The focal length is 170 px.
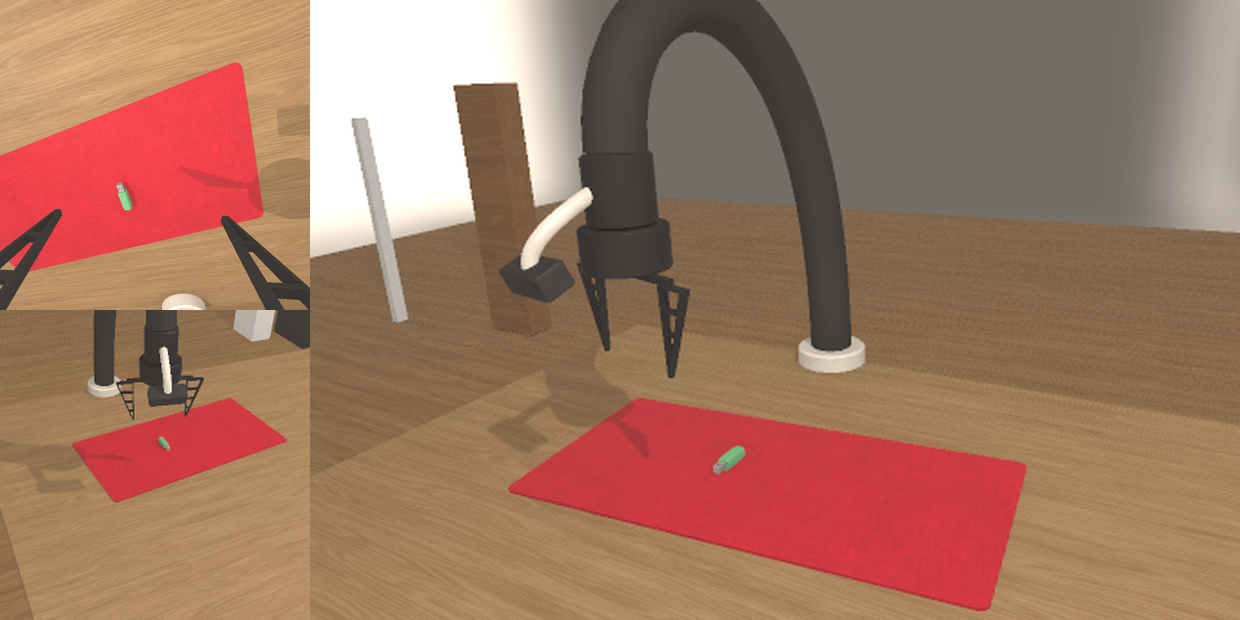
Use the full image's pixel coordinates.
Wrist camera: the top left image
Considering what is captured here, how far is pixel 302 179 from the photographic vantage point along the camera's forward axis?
25.7 centimetres

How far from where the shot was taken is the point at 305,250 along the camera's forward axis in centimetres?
31.1

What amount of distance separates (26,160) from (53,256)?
0.197m

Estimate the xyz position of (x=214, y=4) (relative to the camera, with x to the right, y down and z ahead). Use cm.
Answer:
(5.7, -14.7, 17.5)

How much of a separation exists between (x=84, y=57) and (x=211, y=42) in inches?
5.45

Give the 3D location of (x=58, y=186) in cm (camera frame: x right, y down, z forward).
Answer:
(-14.5, 4.7, 24.4)

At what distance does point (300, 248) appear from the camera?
30.9cm

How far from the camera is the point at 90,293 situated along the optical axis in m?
0.350

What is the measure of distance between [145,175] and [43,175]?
0.150 m

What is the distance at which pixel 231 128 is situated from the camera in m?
0.221

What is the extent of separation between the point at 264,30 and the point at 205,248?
12.29 inches

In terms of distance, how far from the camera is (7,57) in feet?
0.590

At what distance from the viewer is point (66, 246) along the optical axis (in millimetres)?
292

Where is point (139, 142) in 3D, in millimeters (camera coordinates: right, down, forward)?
(-21, -16, 223)

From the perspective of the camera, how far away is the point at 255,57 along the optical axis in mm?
195

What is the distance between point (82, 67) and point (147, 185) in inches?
6.77

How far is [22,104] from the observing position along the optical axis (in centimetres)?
20.0
